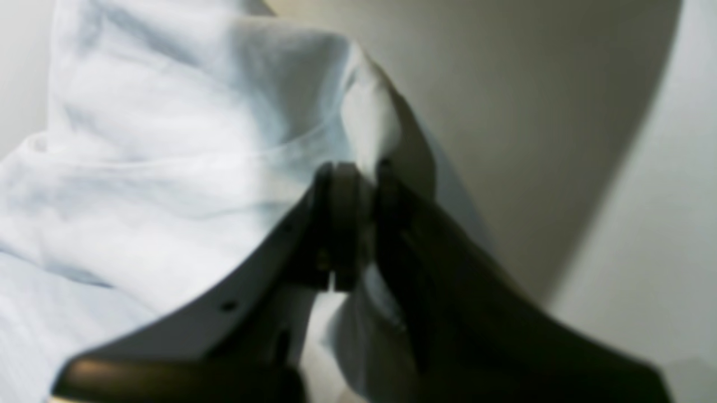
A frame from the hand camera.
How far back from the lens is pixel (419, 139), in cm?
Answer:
12.1
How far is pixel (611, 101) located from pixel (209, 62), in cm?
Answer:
16.5
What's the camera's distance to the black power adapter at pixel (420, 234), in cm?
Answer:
black power adapter not found
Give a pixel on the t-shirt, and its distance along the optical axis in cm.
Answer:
(185, 151), 15.4 centimeters
